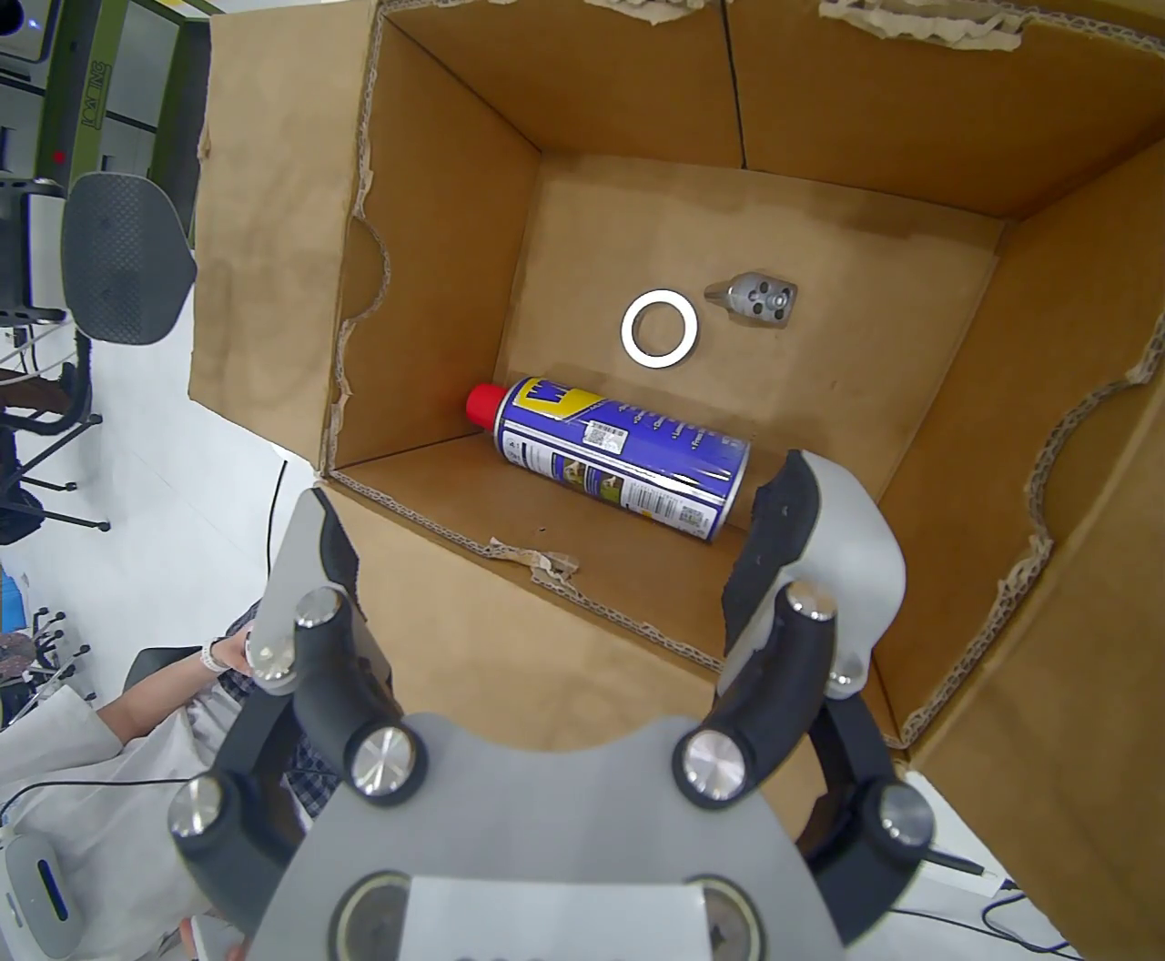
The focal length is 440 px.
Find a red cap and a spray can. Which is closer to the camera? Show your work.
Red cap: at (483, 401), depth ≈ 31.5 cm
Spray can: at (673, 471), depth ≈ 25.1 cm
Comparison: 25.1 < 31.5
Answer: spray can
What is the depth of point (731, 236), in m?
0.27
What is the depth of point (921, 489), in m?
0.21
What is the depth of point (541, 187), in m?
0.32
